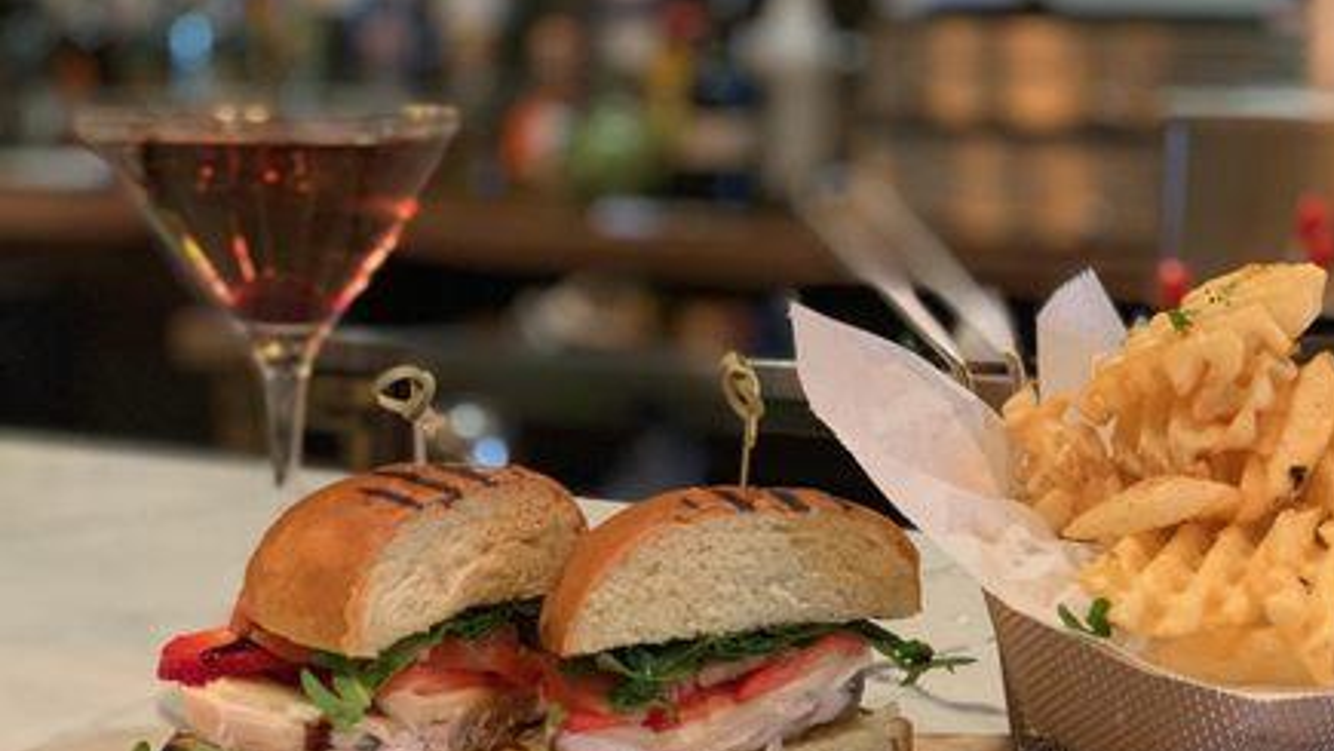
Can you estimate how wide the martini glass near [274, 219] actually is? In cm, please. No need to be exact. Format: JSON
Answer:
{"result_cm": 10}
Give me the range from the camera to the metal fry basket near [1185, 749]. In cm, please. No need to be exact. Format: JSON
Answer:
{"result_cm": 90}
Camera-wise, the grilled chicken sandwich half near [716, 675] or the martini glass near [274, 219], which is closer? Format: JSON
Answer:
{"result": "grilled chicken sandwich half"}
